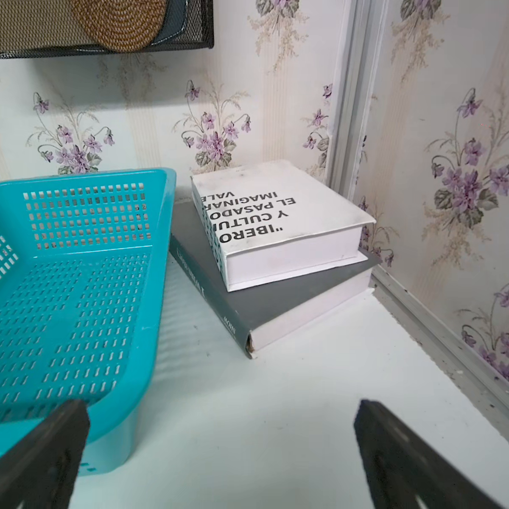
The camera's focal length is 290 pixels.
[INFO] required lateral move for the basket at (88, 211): left
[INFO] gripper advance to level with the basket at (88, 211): 13 in
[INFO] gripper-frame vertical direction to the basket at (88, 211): down
